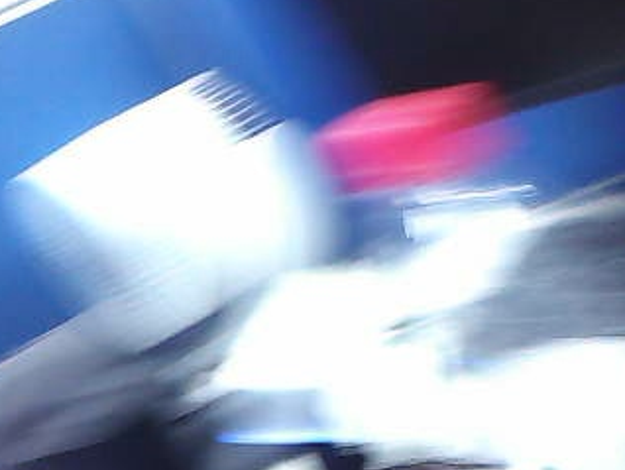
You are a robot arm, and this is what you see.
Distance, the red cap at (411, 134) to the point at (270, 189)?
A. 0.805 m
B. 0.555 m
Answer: B. 0.555 m
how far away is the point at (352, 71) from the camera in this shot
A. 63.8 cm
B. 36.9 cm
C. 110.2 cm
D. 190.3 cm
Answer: A. 63.8 cm
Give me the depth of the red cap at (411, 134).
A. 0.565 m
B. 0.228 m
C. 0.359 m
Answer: B. 0.228 m
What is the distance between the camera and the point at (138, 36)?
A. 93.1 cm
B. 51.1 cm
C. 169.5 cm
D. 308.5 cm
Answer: A. 93.1 cm
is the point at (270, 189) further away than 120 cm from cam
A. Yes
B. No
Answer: B. No
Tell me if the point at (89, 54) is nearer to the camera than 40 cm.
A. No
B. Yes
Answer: A. No
